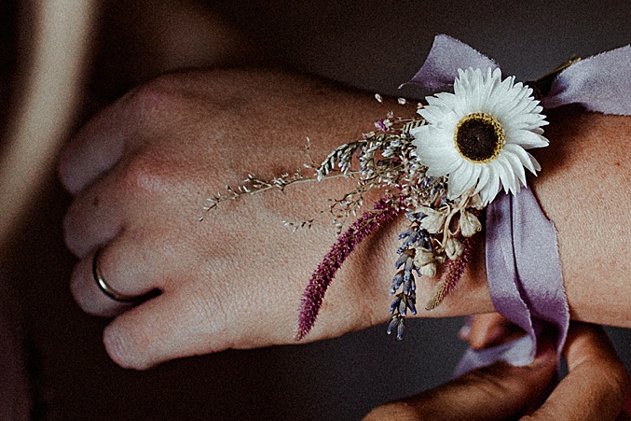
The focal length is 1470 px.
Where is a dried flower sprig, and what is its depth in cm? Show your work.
Pixel: (421, 184)
Endpoints: (300, 301), (535, 99)
Span in the image = sqrt((535 - 300)**2 + (301 - 99)**2) = 310 px
True span ~ 8.4 cm
Depth = focal length * true span / span in the image = 1470 * 8.4 / 310 = 39.8 cm
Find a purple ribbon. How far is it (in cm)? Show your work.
Pixel: (521, 210)
Endpoints: (496, 359), (581, 61)
Span in the image = sqrt((581 - 496)**2 + (359 - 61)**2) = 310 px
True span ~ 8.6 cm
Depth = focal length * true span / span in the image = 1470 * 8.6 / 310 = 40.8 cm
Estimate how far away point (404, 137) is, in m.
0.405
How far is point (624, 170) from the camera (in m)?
0.403
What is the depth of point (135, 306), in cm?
44.0
